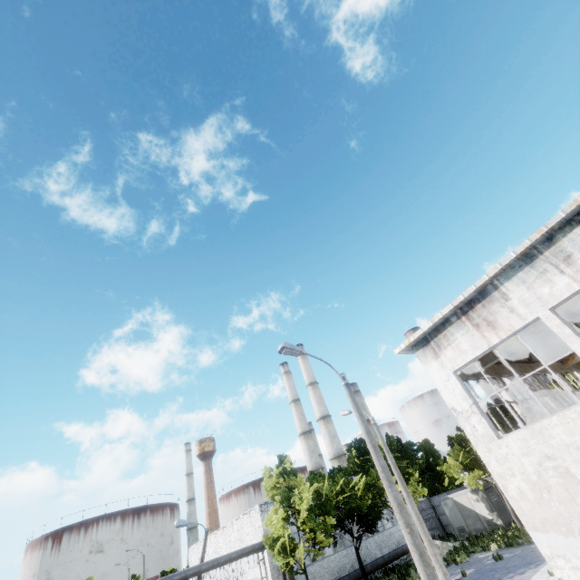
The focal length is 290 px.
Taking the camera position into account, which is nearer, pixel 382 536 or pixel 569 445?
pixel 569 445

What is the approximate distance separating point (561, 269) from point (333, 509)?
69.4 feet

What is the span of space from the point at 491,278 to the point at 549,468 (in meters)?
6.32

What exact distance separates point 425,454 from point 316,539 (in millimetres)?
27318

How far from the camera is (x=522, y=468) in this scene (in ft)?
31.7

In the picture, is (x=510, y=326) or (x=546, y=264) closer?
(x=546, y=264)

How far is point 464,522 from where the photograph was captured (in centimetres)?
2820

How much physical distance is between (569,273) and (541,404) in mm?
4358

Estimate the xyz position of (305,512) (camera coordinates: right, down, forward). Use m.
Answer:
(1.19, 16.63, 21.67)

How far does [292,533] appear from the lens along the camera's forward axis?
25984mm

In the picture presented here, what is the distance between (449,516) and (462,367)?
2802 cm

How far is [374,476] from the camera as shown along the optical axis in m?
22.5

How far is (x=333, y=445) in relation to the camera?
46.5 metres

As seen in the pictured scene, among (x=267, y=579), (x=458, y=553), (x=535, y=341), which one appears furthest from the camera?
(x=458, y=553)

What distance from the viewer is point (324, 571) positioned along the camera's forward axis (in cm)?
2511

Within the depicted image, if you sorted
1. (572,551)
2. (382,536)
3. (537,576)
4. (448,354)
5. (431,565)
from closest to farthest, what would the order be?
(431,565) < (572,551) < (448,354) < (537,576) < (382,536)

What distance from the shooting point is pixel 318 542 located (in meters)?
20.3

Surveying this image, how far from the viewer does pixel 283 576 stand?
74.5ft

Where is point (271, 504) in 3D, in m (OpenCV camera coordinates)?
(-1.71, 19.78, 26.77)

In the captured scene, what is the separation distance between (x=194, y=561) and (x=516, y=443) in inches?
1865

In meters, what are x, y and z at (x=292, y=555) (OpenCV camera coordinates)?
(0.15, 17.74, 19.41)

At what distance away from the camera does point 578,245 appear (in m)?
9.09

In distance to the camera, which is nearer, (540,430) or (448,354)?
(540,430)
